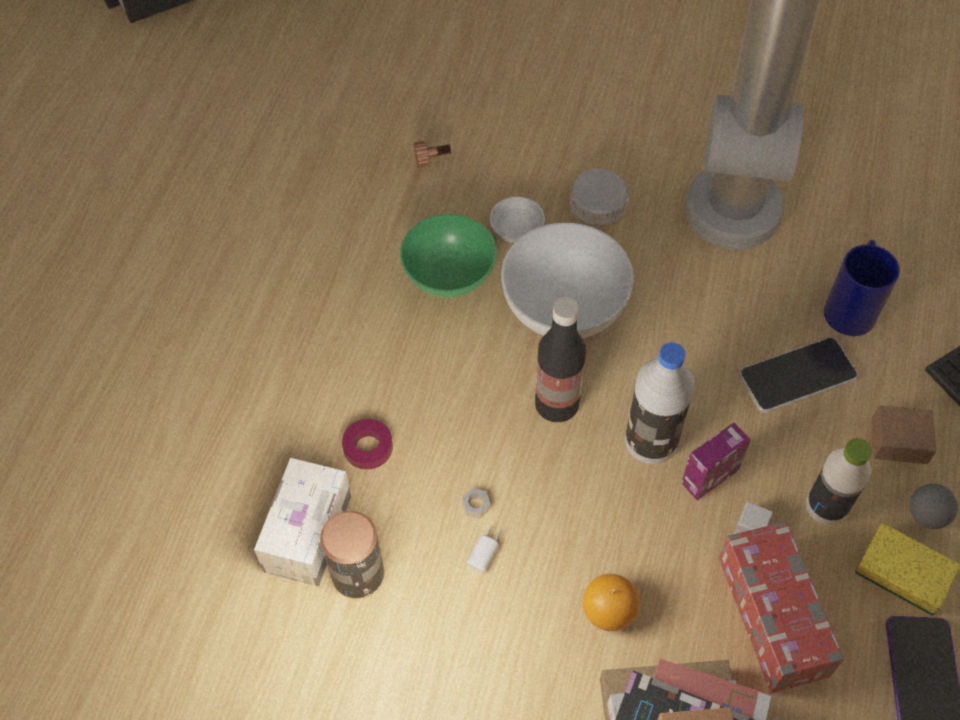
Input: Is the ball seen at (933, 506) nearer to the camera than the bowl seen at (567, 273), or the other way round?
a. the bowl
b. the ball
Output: b
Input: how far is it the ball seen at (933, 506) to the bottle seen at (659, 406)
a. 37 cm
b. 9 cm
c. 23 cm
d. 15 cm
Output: a
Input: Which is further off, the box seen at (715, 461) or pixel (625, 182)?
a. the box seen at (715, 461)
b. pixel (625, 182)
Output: b
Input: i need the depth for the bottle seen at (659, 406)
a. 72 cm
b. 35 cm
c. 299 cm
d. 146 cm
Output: d
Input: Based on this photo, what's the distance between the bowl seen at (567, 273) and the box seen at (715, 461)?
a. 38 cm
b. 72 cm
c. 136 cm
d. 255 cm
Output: a
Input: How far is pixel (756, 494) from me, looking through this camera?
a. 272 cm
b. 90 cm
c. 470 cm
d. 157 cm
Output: d
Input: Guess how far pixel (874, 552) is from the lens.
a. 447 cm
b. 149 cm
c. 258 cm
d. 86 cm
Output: b
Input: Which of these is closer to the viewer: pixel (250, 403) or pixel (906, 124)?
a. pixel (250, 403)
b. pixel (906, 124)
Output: a
